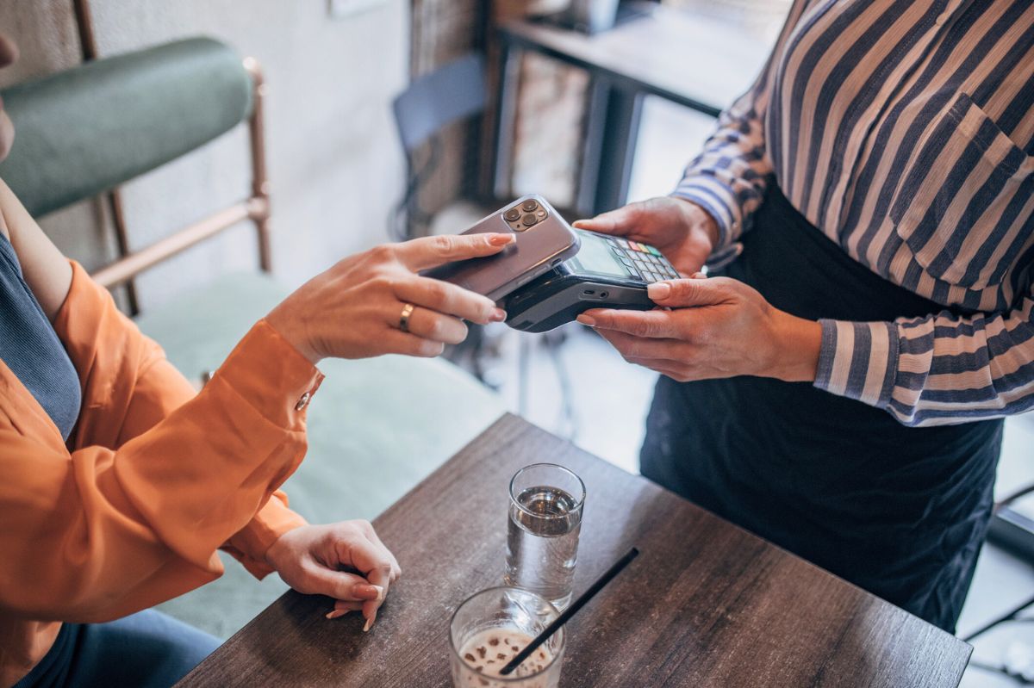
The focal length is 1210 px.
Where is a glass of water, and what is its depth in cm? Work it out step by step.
Pixel: (544, 531)
Edges: (543, 596), (546, 464)
Size in the image = √((546 − 543)² + (596 − 464)²) = 132 px
True size ≈ 10.4 cm
Distance from the camera = focal length × true size / size in the image = 1210 × 10.4 / 132 = 95.3 cm
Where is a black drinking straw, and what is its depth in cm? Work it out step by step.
Pixel: (569, 611)
Edges: (500, 675), (638, 549)
Size in the image = √((638 − 500)² + (675 − 549)²) = 187 px
True size ≈ 13.2 cm
Distance from the camera = focal length × true size / size in the image = 1210 × 13.2 / 187 = 85.4 cm
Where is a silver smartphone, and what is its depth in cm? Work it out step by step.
Pixel: (518, 255)
Edges: (425, 275), (563, 220)
Size in the image = √((563 − 425)² + (275 − 220)²) = 149 px
True size ≈ 11.7 cm
Distance from the camera = focal length × true size / size in the image = 1210 × 11.7 / 149 = 95.0 cm
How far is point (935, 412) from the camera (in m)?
0.991
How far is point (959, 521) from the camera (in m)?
1.112
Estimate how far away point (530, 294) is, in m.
0.954
